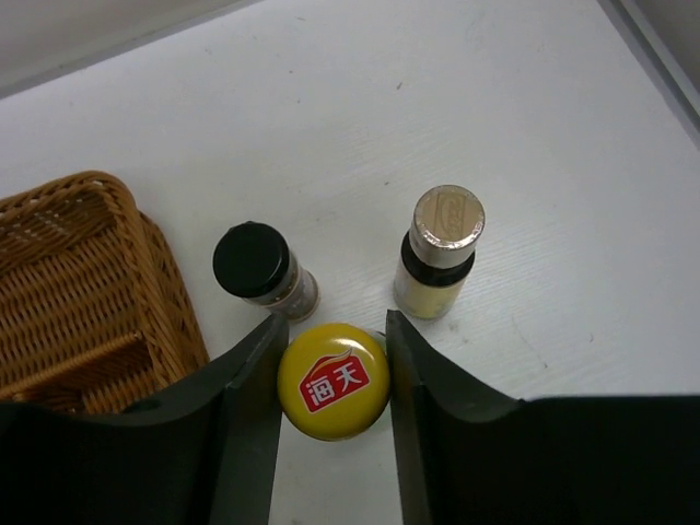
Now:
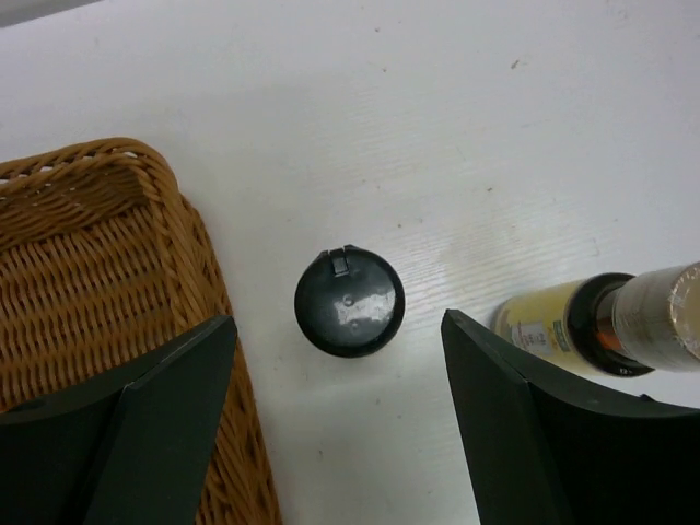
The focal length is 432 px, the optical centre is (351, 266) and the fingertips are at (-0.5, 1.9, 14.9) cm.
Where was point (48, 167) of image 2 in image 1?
[35, 200]
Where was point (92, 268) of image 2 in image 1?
[76, 280]
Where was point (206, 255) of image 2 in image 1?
[164, 257]
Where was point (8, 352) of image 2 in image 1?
[11, 355]
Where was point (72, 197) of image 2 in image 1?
[56, 223]
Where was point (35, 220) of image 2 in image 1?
[28, 245]
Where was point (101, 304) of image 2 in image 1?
[84, 308]
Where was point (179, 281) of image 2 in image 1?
[140, 272]
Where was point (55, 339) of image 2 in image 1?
[49, 340]
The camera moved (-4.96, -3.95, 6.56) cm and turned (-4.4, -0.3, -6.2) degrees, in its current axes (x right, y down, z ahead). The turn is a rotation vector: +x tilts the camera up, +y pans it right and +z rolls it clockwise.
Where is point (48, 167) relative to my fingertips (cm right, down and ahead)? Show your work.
Match in image 1: (35, 200)
Lens distortion: small
Corrected for the turn = (35, 200) rotated by (4.4, 0.3, 6.2) degrees = (44, 132)
Shift in y = 132 − 167 = -35 px
Pixels from centre = 132 − 266 = -134 px
Depth = (focal length × move down − pixels from centre × move ahead) / shift = (432 × (-3.95) − (-134) × 6.56) / (-35) = (-1706.4 − (-879.04)) / (-35) = -827.36 / (-35) = 23.6 cm
Right of the camera ≈ -16.8 cm
Down from the camera ≈ -5.5 cm
Offset = (right, down, depth) − fingertips = (-16.8, -5.5, 23.6) − (-0.5, 1.9, 14.9) = (-16.3, -7.4, 8.7) cm
Between the fingers? no
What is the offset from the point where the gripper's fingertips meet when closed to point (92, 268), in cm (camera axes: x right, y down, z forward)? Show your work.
Match in image 1: (76, 280)
Lens distortion: small
Corrected for the turn = (76, 280) rotated by (4.4, 0.3, 6.2) degrees = (80, 217)
Shift in y = 217 − 268 = -51 px
Pixels from centre = 217 − 266 = -49 px
Depth = (focal length × move down − pixels from centre × move ahead) / shift = (432 × (-3.95) − (-49) × 6.56) / (-51) = (-1706.4 − (-321.44)) / (-51) = -1384.96 / (-51) = 27.2 cm
Right of the camera ≈ -16.5 cm
Down from the camera ≈ 0.1 cm
Offset = (right, down, depth) − fingertips = (-16.5, 0.1, 27.2) − (-0.5, 1.9, 14.9) = (-16.0, -1.8, 12.3) cm
Between the fingers? no
